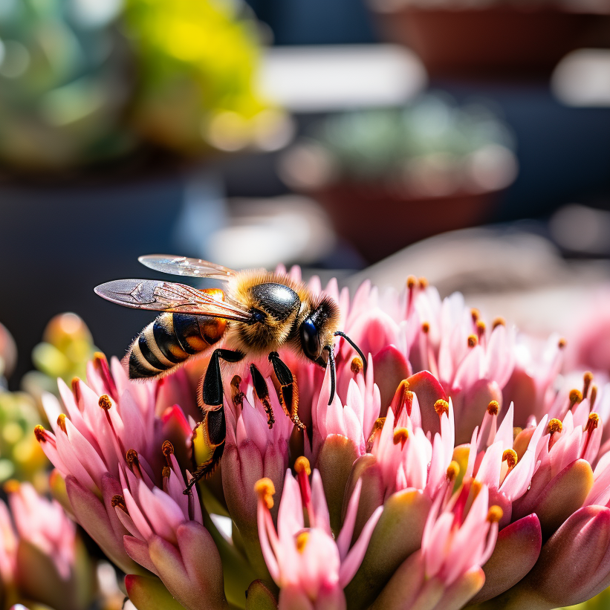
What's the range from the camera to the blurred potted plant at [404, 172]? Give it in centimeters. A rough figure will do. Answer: 54 centimeters from the camera.
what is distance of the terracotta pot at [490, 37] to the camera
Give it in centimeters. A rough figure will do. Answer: Depth: 61 centimeters.
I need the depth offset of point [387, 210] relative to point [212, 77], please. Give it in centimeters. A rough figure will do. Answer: Looks like 16 centimeters.
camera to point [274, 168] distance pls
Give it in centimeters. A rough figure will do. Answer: Estimated at 58 centimeters.
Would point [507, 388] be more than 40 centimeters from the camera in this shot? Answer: nope
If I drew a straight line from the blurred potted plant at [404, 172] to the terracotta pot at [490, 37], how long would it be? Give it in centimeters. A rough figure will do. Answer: Around 11 centimeters, point to point.
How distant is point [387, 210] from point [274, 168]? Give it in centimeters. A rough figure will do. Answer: The distance is about 8 centimeters.
